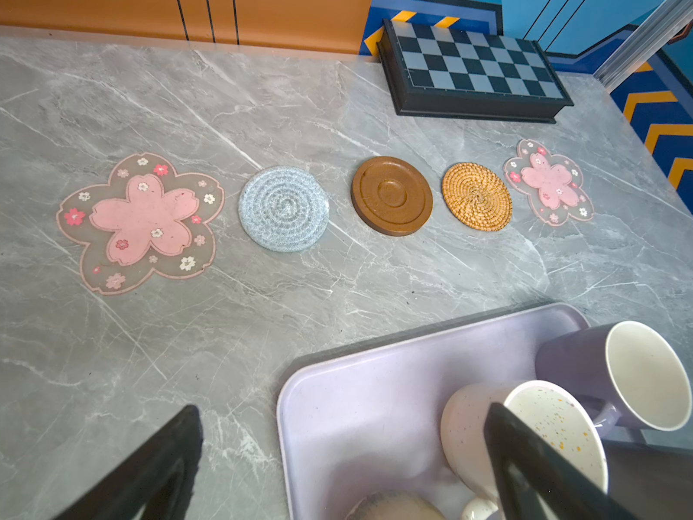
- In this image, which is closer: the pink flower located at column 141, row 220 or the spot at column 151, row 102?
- The pink flower located at column 141, row 220
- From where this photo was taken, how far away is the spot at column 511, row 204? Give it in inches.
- Approximately 16.6 in
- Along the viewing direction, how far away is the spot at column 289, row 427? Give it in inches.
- Approximately 10.3 in
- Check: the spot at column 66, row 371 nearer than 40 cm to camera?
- Yes
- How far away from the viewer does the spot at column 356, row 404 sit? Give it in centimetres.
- Approximately 28.2 cm
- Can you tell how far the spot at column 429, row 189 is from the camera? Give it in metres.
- Approximately 0.391 m
